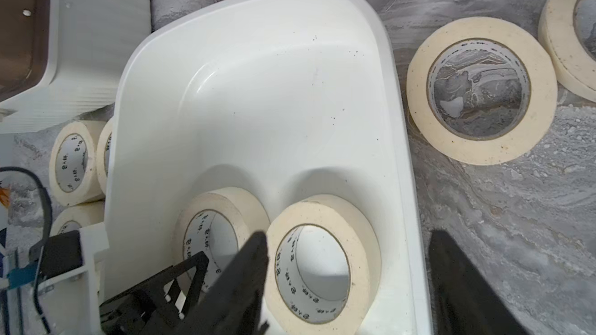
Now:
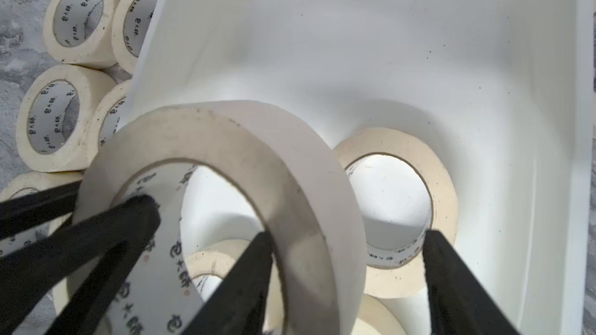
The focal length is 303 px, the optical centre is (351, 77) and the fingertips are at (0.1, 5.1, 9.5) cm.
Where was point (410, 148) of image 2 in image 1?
[322, 215]
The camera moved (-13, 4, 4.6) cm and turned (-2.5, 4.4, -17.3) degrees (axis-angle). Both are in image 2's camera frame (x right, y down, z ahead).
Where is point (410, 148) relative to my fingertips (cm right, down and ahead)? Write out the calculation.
Same point in image 1: (322, 215)
Lens distortion: small
With the camera's turn undone = (322, 215) rotated by (2.5, -4.4, 17.3) degrees = (262, 183)
Shift in x = 262 - 410 = -148 px
Pixels from centre = 262 - 351 = -89 px
Depth = (focal length * move right - pixels from centre * move ahead) / shift = (303 * (-13) - (-89) * 4.6) / (-148) = (-3939 - (-409.4)) / (-148) = -3529.6 / (-148) = 23.8 cm
Right of the camera: about 4.7 cm
Down from the camera: about 5.2 cm
From the fingertips = (right, down, depth) - fingertips = (4.7, 5.2, 23.8) - (0.1, 5.1, 9.5) = (4.6, 0.1, 14.3) cm
Would closing now pinch that exact spot? no
